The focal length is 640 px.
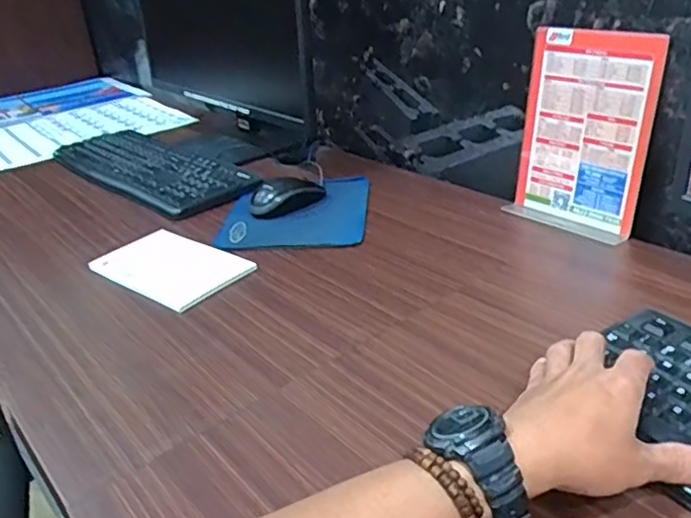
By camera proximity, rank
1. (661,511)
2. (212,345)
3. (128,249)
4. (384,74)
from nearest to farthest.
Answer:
(661,511) < (212,345) < (128,249) < (384,74)

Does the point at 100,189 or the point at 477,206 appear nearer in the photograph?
the point at 477,206

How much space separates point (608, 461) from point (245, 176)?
2.253 ft

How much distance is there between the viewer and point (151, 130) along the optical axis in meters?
1.39

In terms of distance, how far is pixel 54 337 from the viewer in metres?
0.61

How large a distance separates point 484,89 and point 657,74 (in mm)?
227

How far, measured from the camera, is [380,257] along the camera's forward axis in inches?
28.00

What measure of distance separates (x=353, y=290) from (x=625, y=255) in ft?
0.98

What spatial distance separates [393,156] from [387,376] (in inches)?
22.01

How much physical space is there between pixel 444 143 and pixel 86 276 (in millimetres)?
514

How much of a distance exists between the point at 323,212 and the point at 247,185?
0.14m

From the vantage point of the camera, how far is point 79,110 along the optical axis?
157.7 centimetres

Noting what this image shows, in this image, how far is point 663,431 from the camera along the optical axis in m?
0.42

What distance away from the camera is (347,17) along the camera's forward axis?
0.98m

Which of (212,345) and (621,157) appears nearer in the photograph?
(212,345)

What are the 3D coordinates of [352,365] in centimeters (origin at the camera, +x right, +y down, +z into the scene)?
(0.6, 9.0, 54.1)

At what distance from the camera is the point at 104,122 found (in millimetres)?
1429

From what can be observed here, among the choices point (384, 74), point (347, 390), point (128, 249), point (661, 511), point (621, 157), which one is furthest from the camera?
point (384, 74)

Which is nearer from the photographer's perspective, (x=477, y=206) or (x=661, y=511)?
(x=661, y=511)

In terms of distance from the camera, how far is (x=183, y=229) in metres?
0.84

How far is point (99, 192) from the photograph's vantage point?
103.7 cm

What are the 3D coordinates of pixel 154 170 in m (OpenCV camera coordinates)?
(-0.302, -0.140, 1.013)

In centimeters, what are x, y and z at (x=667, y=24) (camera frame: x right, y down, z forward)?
(31.6, -23.0, 62.7)
